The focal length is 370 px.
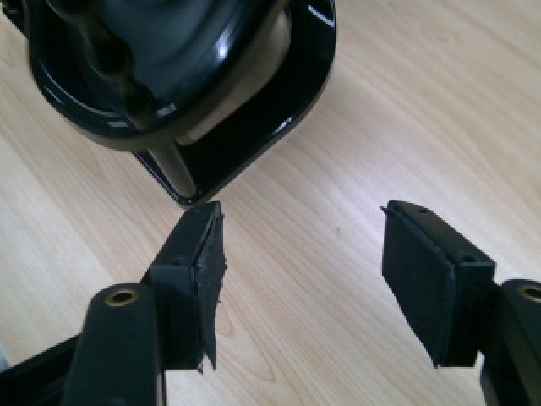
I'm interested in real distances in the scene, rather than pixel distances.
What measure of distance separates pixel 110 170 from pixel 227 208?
3.84 inches

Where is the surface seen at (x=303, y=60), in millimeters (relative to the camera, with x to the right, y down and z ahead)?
(28, -120, 308)

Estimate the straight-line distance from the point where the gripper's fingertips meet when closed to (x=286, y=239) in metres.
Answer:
0.15

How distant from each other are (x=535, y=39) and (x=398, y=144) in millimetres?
167

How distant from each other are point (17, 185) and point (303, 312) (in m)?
0.24

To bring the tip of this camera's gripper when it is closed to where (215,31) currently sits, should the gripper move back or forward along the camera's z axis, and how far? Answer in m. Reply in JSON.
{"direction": "forward", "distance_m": 0.054}

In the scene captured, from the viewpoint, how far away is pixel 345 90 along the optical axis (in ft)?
1.00

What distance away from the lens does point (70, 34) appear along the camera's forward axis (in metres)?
0.20

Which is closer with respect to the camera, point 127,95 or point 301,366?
point 127,95

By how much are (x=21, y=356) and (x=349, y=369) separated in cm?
21.5

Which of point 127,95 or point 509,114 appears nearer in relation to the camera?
point 127,95

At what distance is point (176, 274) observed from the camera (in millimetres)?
71

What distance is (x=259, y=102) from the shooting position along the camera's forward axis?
0.966 feet

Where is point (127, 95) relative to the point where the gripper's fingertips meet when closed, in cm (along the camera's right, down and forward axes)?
(-7.0, -5.2, 4.3)

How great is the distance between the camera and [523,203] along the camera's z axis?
0.885 ft

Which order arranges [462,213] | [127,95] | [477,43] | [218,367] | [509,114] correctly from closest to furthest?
[127,95]
[218,367]
[462,213]
[509,114]
[477,43]

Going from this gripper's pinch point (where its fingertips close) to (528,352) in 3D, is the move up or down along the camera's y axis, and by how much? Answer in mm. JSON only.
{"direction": "down", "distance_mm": 16}

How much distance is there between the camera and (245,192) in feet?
0.91

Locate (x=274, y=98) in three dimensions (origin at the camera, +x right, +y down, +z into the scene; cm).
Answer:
(0.4, -8.4, 29.6)

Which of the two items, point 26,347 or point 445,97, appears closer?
point 26,347

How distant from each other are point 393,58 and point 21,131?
31.7 centimetres

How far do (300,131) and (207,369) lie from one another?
7.33 inches

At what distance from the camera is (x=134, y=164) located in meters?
0.29

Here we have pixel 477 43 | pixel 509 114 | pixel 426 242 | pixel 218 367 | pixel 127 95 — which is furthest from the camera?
pixel 477 43

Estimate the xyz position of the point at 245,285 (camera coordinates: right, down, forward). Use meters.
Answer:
(-0.017, 0.057, 0.254)

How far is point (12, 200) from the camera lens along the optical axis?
278 mm

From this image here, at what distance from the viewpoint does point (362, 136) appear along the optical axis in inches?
11.47
